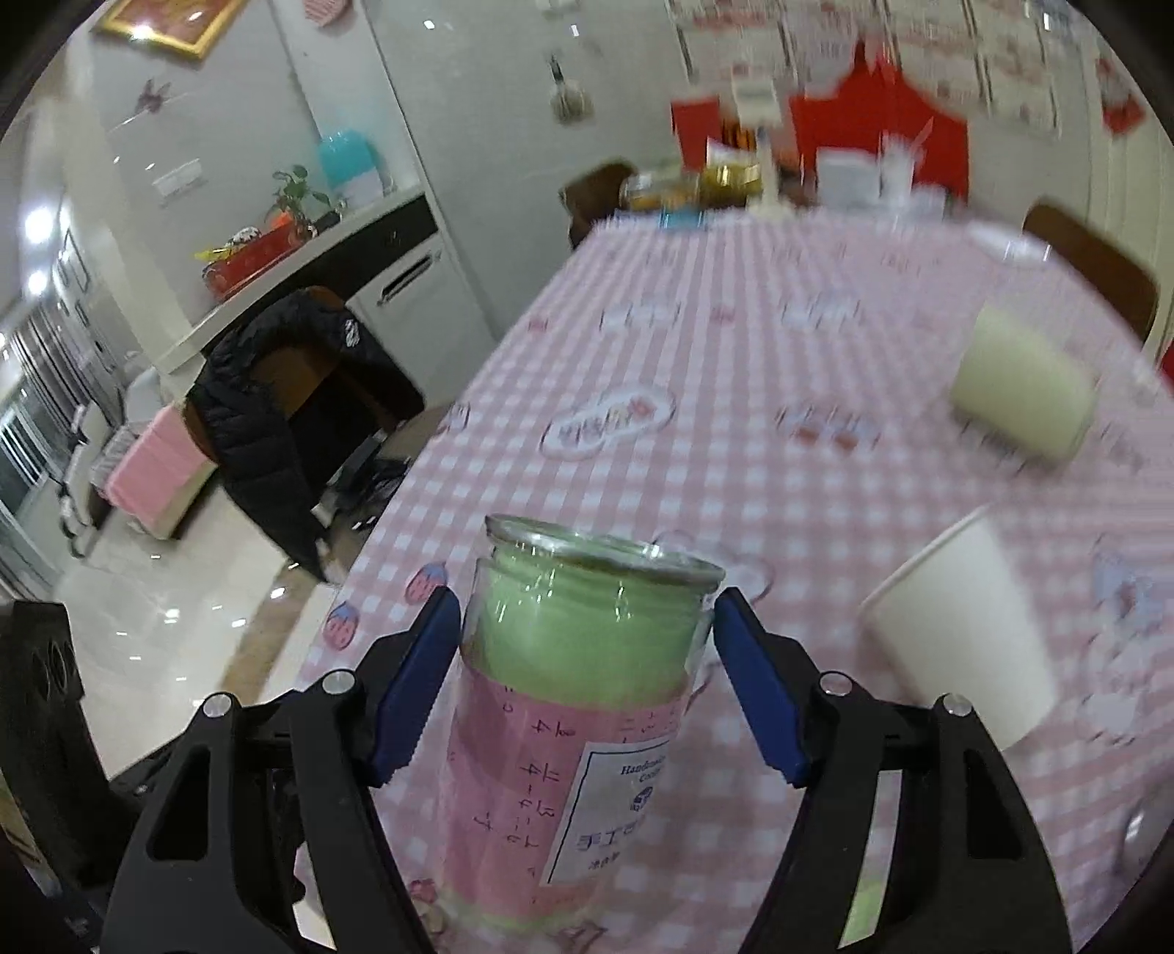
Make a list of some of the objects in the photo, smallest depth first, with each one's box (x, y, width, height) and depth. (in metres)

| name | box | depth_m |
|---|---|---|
| pale green cup | [462, 515, 261, 195] | 0.092 |
| pink cloth | [301, 213, 873, 741] | 0.297 |
| white paper cup | [878, 149, 38, 55] | 0.500 |
| black jacket | [188, 290, 236, 289] | 0.643 |
| brown chair | [560, 159, 78, 90] | 0.692 |
| red planter box | [204, 222, 103, 80] | 0.743 |
| brown chair | [181, 286, 221, 179] | 0.764 |
| green potted plant | [273, 164, 58, 66] | 0.886 |

